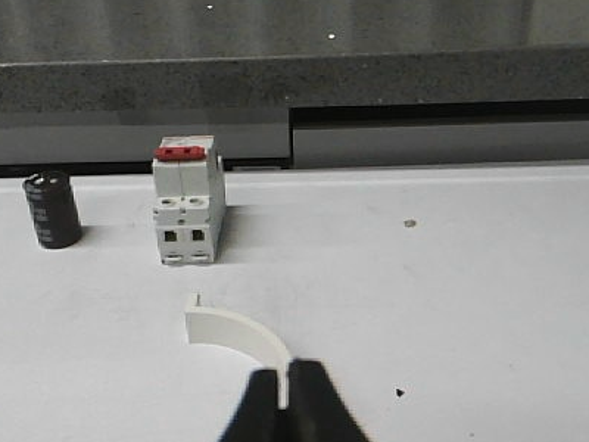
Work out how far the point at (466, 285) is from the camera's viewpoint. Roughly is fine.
441mm.
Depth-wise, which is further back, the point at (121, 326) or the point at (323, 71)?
The point at (323, 71).
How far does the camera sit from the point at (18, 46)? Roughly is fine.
578mm.
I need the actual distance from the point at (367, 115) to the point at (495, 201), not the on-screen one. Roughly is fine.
122mm.
